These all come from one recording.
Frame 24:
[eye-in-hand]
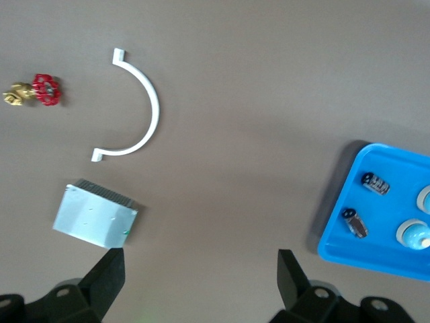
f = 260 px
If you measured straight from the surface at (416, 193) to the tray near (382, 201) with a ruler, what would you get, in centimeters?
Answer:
7.4 centimetres
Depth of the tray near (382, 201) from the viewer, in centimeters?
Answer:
54.7 centimetres
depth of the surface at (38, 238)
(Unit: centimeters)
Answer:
52.5 centimetres
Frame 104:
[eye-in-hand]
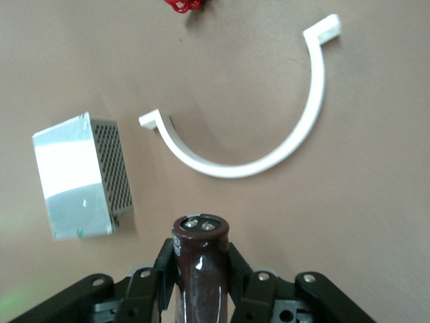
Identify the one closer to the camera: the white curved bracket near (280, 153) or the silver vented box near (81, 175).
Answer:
the white curved bracket
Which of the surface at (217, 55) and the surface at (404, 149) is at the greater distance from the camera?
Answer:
the surface at (217, 55)
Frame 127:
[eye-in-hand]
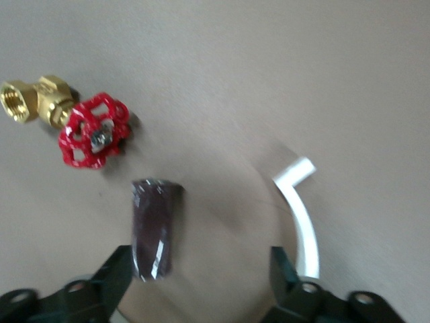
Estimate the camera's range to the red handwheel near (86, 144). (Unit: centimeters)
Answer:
15.2 centimetres
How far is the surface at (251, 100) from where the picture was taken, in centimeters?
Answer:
18.4 centimetres
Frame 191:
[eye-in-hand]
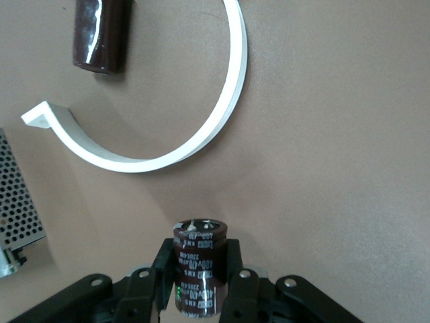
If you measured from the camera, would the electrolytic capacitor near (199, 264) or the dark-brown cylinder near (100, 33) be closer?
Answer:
the electrolytic capacitor
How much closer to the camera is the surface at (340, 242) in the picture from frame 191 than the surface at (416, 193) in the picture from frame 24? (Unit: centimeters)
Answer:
36.5 centimetres
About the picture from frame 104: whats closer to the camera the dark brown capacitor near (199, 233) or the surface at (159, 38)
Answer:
the dark brown capacitor near (199, 233)
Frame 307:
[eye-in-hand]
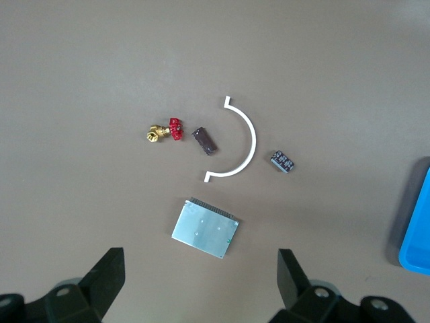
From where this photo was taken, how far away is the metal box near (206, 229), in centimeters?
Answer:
59.6 centimetres
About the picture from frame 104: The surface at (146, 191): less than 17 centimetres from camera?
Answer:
no
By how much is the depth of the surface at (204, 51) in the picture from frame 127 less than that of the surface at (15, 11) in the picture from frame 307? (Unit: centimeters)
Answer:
40.9 centimetres
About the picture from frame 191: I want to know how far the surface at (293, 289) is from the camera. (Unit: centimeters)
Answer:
10.5 centimetres
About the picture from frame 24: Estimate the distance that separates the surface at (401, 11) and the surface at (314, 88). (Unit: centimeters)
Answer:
18.9 centimetres
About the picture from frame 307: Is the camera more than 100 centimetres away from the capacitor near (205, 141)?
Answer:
no
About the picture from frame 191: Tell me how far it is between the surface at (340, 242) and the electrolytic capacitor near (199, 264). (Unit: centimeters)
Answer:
10.6 centimetres
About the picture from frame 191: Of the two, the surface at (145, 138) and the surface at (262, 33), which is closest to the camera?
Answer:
the surface at (262, 33)
